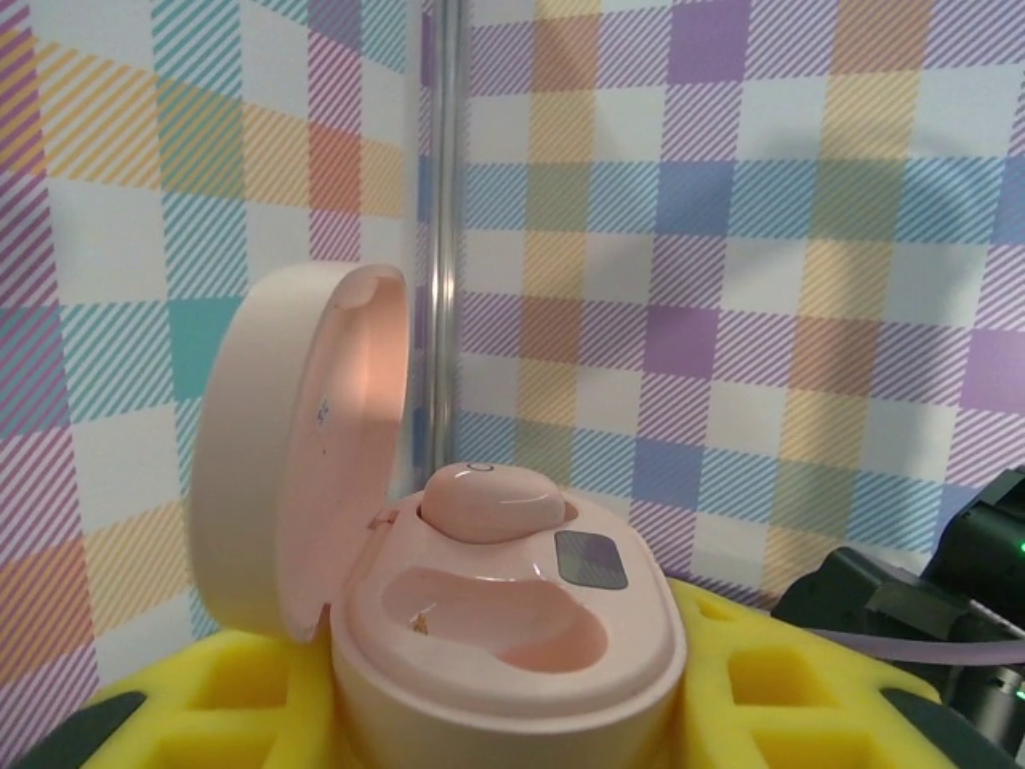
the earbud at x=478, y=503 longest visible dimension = 2.0 cm
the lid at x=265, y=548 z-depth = 5.6 cm
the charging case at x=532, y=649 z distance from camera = 6.6 cm
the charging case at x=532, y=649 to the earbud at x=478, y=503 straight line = 2.4 cm
